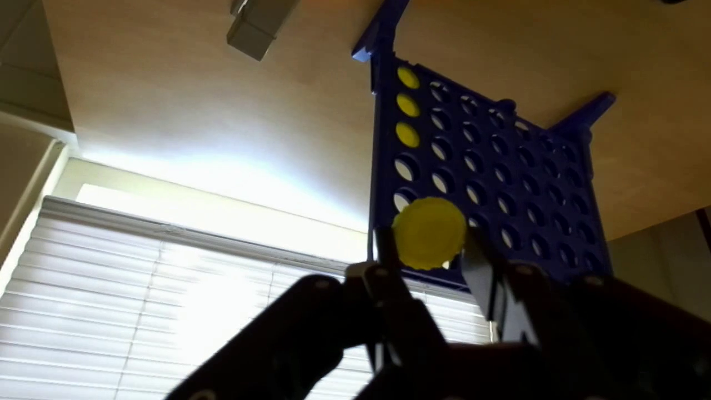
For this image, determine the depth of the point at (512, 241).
35.0cm
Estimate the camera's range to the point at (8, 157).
61.4cm
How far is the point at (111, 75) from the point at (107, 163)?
23.9cm
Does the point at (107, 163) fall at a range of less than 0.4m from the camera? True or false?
false
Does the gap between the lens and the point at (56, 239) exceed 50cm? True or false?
true
